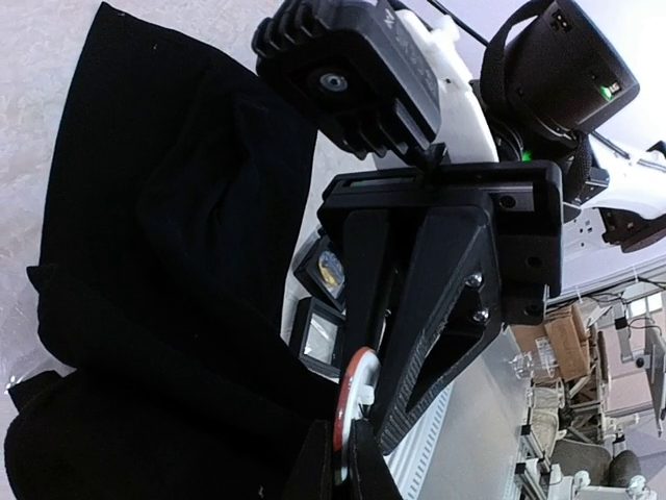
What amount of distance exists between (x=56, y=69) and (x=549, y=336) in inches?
42.68

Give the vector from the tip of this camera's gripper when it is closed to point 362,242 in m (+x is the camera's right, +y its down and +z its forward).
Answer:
(0.011, -0.055, 0.037)

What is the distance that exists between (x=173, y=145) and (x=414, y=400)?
0.32 m

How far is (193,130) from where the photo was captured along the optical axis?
0.34 m

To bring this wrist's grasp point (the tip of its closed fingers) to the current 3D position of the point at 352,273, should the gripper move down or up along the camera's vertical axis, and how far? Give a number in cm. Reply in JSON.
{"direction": "up", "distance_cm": 4.4}

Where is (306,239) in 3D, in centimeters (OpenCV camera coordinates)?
(-3.0, -1.0, 43.0)

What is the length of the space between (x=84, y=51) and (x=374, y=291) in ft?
1.23

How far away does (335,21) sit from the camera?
7.0 centimetres

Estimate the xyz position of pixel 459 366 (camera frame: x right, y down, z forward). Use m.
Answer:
(0.049, 0.045, 0.129)

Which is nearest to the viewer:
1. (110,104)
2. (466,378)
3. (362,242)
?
(362,242)

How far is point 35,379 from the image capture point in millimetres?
181

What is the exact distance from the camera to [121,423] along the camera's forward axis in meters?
0.20

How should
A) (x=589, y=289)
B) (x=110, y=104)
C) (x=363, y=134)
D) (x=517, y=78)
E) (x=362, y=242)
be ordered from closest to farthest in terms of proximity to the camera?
(x=363, y=134), (x=362, y=242), (x=517, y=78), (x=110, y=104), (x=589, y=289)

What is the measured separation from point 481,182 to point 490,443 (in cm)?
68.9

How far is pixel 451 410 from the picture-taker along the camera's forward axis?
0.54 m

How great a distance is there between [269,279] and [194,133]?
168 millimetres

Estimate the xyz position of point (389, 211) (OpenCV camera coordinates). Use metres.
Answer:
(0.021, -0.013, 0.131)

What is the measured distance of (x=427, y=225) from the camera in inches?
4.68

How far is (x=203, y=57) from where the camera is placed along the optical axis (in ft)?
1.28

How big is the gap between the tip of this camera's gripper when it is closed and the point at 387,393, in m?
0.02

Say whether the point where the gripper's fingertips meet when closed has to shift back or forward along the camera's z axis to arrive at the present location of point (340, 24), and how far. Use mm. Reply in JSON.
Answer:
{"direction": "back", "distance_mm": 23}

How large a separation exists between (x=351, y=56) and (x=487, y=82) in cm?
12.6

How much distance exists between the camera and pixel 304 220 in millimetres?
438

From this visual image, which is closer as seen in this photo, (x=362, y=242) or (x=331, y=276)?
(x=362, y=242)

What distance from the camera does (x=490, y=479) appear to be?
573 millimetres

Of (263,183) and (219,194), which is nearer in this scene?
(219,194)
